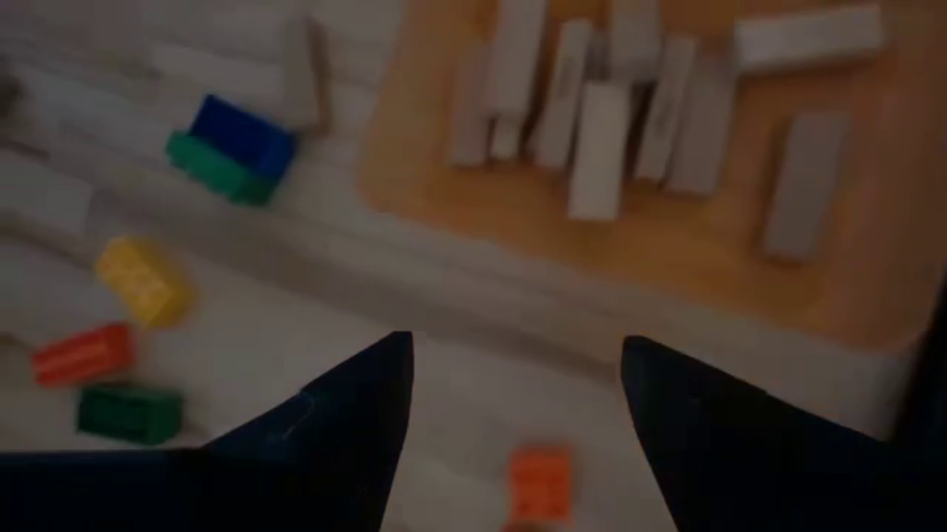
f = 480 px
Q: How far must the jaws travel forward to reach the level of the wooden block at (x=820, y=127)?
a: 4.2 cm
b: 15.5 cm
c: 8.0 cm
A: b
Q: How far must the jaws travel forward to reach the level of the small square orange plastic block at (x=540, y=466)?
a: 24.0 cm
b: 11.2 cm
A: b
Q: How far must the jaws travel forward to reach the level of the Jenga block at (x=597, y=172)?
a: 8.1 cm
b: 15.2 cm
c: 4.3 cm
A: b
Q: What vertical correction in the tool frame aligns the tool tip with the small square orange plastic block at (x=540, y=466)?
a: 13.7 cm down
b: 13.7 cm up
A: a
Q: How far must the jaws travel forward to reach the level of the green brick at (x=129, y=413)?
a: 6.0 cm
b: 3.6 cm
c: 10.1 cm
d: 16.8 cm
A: d
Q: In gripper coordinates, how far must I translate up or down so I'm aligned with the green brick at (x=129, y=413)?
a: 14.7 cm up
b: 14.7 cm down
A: b
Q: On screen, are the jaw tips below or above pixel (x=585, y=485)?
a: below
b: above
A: b
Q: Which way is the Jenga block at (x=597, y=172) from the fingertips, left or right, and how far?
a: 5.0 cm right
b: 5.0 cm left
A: a
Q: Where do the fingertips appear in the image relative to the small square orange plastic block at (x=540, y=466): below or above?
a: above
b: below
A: a
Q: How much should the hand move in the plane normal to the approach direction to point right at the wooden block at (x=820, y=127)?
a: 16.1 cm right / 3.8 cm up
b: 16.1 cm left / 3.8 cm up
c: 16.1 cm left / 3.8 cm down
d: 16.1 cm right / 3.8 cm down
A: a
